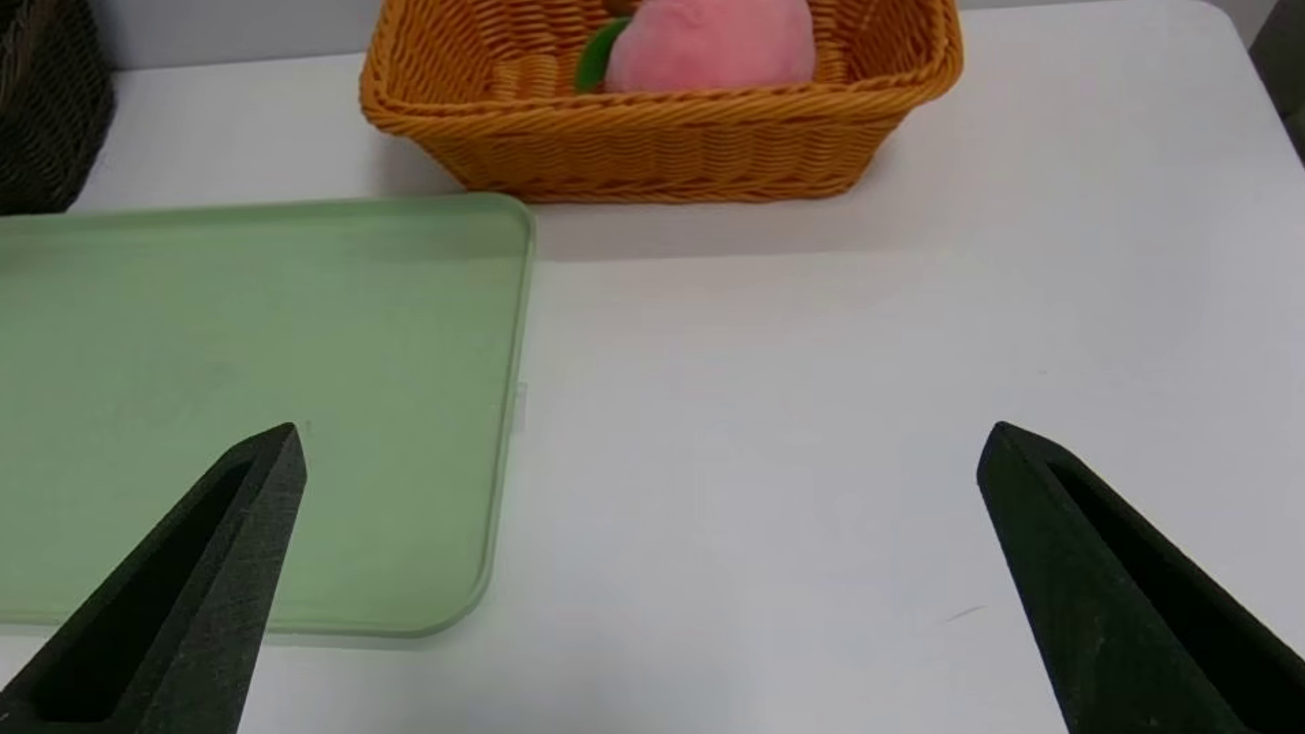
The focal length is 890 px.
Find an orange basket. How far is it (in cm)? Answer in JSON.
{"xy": [473, 56], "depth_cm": 55.1}
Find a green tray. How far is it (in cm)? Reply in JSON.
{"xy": [108, 339], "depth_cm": 50.1}
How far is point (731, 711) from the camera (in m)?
0.354
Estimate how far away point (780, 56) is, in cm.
43.9
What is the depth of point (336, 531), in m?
0.418
